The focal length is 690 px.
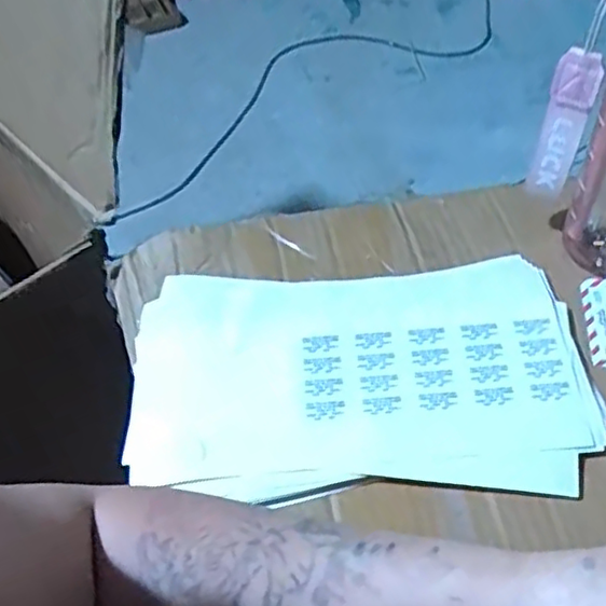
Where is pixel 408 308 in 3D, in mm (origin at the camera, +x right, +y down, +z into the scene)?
(68, 6, 444)

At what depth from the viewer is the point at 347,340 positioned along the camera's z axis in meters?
0.43

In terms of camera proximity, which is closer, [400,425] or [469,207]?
[400,425]

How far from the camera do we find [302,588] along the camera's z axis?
275 mm

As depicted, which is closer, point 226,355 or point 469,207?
point 226,355

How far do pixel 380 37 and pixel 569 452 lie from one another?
217.5 cm

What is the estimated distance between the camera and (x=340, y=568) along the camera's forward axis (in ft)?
0.90

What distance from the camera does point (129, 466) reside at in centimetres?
40.3

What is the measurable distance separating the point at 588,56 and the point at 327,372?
0.757ft

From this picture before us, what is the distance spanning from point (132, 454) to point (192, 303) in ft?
0.36

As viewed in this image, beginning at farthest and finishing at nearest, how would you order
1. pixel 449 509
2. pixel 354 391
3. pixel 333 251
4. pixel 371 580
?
pixel 333 251
pixel 354 391
pixel 449 509
pixel 371 580

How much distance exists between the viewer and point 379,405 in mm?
400

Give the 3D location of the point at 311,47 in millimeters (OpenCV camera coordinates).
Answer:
(34, -759, 2298)

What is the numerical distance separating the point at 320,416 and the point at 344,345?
53 mm

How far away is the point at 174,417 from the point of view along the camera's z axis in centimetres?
41.5

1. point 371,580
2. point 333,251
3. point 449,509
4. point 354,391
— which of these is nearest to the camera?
point 371,580

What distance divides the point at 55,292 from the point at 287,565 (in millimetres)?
376

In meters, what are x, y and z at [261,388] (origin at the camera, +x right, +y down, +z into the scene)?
(-0.024, 0.053, 0.413)

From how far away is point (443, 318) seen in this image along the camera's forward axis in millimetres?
438

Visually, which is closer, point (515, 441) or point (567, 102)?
point (515, 441)

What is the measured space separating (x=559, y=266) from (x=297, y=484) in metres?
0.24

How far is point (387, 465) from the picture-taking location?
0.38 metres

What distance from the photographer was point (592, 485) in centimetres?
36.5
